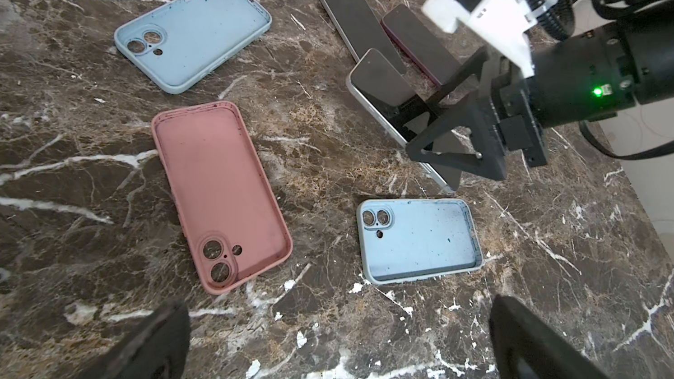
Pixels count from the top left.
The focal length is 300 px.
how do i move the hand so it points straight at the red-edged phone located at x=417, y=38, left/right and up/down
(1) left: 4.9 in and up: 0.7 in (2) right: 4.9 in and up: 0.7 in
2
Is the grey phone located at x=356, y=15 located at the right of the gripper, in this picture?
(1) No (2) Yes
2
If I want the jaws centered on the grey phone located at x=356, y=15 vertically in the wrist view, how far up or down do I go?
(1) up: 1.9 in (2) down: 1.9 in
1
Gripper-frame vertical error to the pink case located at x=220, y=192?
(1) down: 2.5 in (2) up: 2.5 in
1
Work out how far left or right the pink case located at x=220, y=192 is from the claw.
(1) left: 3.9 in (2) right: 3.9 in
1
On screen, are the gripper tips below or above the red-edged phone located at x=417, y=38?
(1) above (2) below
2
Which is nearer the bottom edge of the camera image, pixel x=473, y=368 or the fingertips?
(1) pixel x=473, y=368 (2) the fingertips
1
